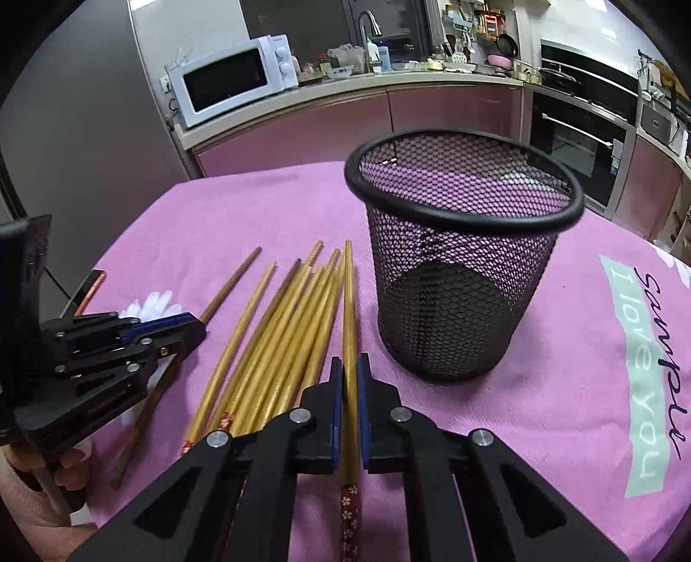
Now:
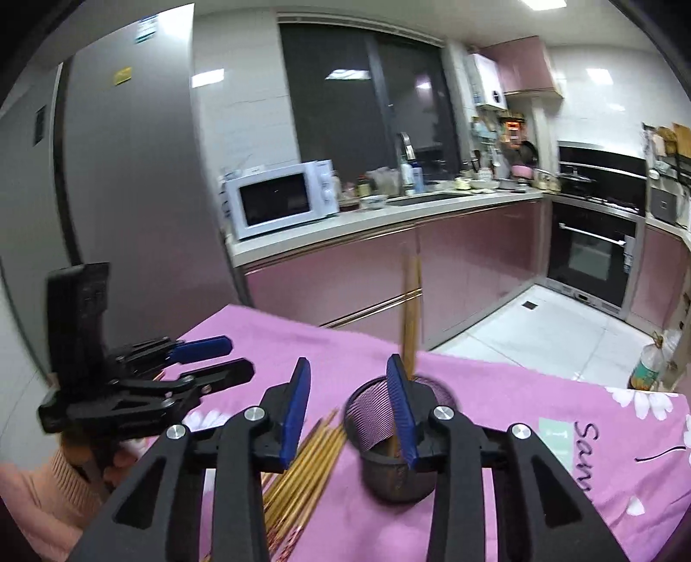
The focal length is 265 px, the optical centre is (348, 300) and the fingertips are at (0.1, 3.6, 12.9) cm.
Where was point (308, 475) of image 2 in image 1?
[290, 346]
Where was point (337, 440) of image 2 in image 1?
[332, 287]
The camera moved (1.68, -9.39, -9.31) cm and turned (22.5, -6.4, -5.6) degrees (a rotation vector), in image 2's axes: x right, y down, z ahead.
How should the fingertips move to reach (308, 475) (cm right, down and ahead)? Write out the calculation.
Match in image 1: (290, 346)
Lens distortion: too large to triangulate
Depth ≈ 22.2 cm
Right of the camera ≈ -4.0 cm
Down from the camera ≈ 17.5 cm
Offset = (right, down, depth) - fingertips = (-4.0, 17.5, 22.2) - (0.1, 3.6, 12.9) = (-4.1, 13.9, 9.3) cm
Between the fingers? no
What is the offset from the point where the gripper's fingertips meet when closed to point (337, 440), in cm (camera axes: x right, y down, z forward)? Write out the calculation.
Match in image 1: (332, 287)
Lens distortion: too large to triangulate
Depth ≈ 25.9 cm
Right of the camera ≈ -1.2 cm
Down from the camera ≈ 15.1 cm
Offset = (right, down, depth) - fingertips = (-1.2, 15.1, 25.9) - (0.1, 3.6, 12.9) = (-1.3, 11.5, 13.0) cm
Between the fingers? no
